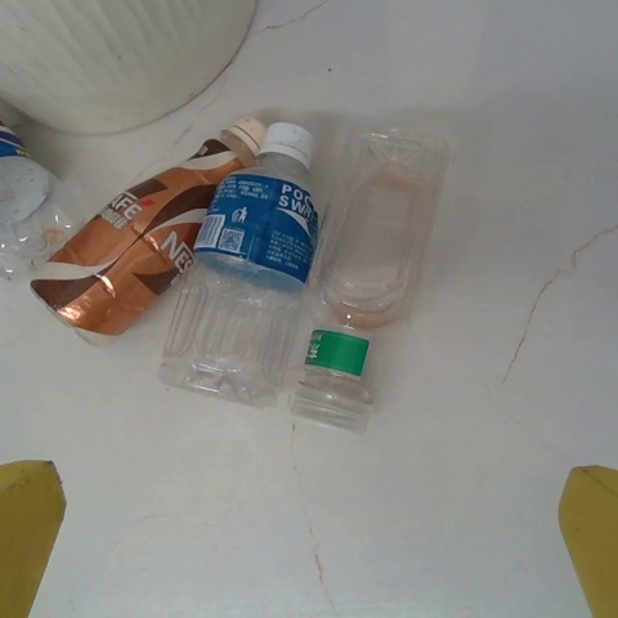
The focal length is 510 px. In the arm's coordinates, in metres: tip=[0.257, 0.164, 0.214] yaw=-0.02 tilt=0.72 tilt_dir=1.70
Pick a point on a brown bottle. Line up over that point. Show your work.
Brown bottle: pixel (130, 251)
Spot straight below the gripper: (355, 454)
Offset right in the picture: about -0.117 m
Offset up in the picture: about 0.106 m
Picture right, in the arm's axes = (cos(yaw), sin(yaw)) = (cos(-0.02), sin(-0.02)) = (1.000, -0.020)
Picture up, in the arm's axes = (-sin(yaw), cos(yaw)) = (0.020, 1.000)
Move = offset right * picture right + offset up * picture up = -0.117 * (1.000, -0.020) + 0.106 * (0.020, 1.000) = (-0.115, 0.108) m
Goal = tip + move = (0.257, 0.164) + (-0.115, 0.108) = (0.142, 0.272) m
Distance to move = sqrt((-0.115)^2 + 0.108^2) = 0.158 m
Lined up already (within 0.02 m)? 0.158 >= 0.02, so no
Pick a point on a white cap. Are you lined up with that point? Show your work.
White cap: pixel (287, 138)
Spot straight below the gripper: (355, 454)
Offset right in the picture: about -0.033 m
Offset up in the picture: about 0.173 m
Picture right, in the arm's axes = (cos(yaw), sin(yaw)) = (cos(-0.02), sin(-0.02)) = (1.000, -0.020)
Picture up, in the arm's axes = (-sin(yaw), cos(yaw)) = (0.020, 1.000)
Move = offset right * picture right + offset up * picture up = -0.033 * (1.000, -0.020) + 0.173 * (0.020, 1.000) = (-0.030, 0.174) m
Goal = tip + move = (0.257, 0.164) + (-0.030, 0.174) = (0.227, 0.338) m
Distance to move = sqrt((-0.030)^2 + 0.174^2) = 0.177 m
Lined up (within 0.02 m)? 0.177 >= 0.02, so no
